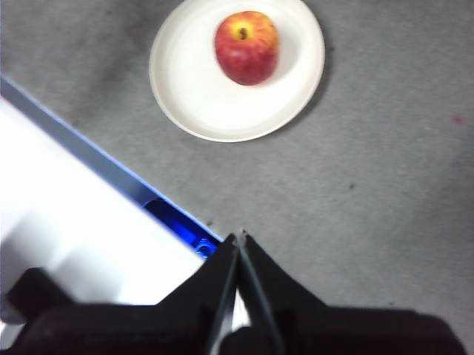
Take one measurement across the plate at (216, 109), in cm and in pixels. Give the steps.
Actual size ≈ 20.0 cm
Edges: (149, 71), (321, 71)
Apparent size = 321 - 149 = 172 px
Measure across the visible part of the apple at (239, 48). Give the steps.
Actual size ≈ 6.6 cm
Edges: (215, 48), (278, 48)
Apparent size = 278 - 215 = 63 px
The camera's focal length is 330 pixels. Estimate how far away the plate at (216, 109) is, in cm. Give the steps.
Distance = focal length * actual size / apparent size = 330 * 20.0 / 172 = 38.4 cm
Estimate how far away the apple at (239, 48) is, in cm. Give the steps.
Distance = focal length * actual size / apparent size = 330 * 6.6 / 63 = 34.6 cm
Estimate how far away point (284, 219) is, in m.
0.371
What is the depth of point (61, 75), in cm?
44.2
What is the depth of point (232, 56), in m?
0.340
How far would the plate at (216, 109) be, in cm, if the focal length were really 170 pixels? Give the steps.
Distance = focal length * actual size / apparent size = 170 * 20.0 / 172 = 19.8 cm
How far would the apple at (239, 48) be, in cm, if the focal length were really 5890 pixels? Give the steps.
Distance = focal length * actual size / apparent size = 5890 * 6.6 / 63 = 617.0 cm
